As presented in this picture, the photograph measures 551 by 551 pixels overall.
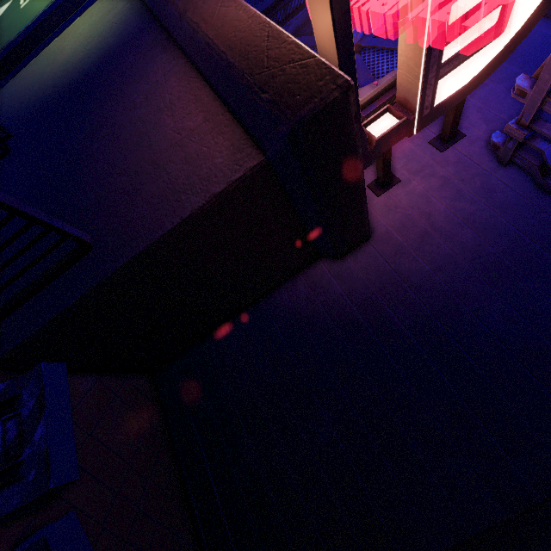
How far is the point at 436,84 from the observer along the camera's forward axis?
4020mm

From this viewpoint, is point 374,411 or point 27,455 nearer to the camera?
point 27,455

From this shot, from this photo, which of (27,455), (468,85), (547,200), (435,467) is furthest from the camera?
(547,200)

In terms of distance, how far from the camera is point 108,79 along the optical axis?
5383mm

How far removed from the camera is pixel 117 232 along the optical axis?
373cm

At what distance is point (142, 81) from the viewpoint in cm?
487

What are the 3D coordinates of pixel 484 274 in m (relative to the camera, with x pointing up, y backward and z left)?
(0.02, -4.67, -3.54)

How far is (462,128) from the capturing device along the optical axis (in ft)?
18.6

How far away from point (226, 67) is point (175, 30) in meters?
2.31

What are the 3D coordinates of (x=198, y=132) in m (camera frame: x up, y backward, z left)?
(1.99, -3.82, 1.07)

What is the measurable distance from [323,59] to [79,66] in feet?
20.7

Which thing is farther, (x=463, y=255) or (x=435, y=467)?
(x=463, y=255)

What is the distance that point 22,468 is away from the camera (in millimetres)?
3055

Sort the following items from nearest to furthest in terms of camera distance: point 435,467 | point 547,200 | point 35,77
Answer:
point 435,467 → point 547,200 → point 35,77

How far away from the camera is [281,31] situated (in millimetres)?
3260

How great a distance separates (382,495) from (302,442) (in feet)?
4.52

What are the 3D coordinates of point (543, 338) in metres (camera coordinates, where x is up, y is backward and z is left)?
(-0.95, -4.12, -4.02)

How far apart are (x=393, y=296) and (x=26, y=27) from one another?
9308mm

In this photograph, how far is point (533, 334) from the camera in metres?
4.18

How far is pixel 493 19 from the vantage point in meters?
3.68

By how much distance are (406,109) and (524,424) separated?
503 cm

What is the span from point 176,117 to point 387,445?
604cm
